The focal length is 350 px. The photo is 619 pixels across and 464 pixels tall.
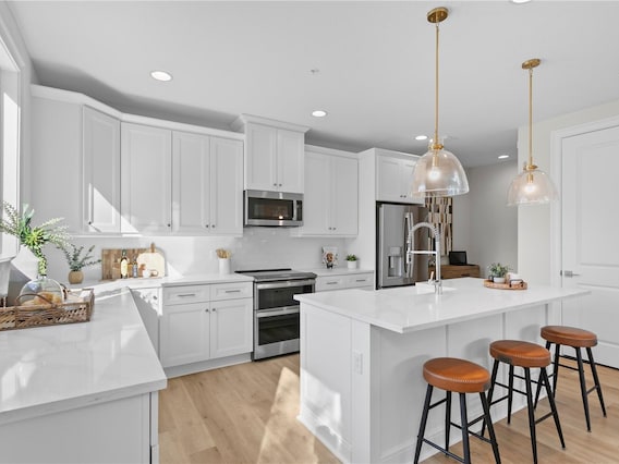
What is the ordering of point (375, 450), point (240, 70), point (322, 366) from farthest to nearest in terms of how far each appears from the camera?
point (240, 70) → point (322, 366) → point (375, 450)

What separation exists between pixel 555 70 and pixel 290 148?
2.61 meters

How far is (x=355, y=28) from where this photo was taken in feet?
7.12

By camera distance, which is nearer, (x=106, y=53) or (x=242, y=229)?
(x=106, y=53)

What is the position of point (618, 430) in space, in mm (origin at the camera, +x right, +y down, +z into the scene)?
(2092, 1346, 2292)

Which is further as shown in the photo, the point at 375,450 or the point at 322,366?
the point at 322,366

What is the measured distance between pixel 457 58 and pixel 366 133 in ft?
6.42

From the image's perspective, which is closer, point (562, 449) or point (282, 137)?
point (562, 449)

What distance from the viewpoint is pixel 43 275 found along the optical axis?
1.92 meters

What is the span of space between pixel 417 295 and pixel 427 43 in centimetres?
172

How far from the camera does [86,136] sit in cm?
302

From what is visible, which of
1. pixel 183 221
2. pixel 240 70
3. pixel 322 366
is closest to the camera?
pixel 322 366

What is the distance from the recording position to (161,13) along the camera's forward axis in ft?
6.83

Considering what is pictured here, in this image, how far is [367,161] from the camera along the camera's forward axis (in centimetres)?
466

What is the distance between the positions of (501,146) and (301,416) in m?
4.57

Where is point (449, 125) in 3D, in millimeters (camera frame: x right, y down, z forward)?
(1645, -1244, 4038)

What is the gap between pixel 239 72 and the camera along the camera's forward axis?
279cm

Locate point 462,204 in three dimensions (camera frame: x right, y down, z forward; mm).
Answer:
(2926, -529, 6564)

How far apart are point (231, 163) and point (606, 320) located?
165 inches

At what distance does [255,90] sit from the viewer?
124 inches

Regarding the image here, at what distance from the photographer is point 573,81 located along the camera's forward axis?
286cm

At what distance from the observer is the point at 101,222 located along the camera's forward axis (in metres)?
3.15

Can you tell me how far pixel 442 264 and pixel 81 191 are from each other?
18.6ft
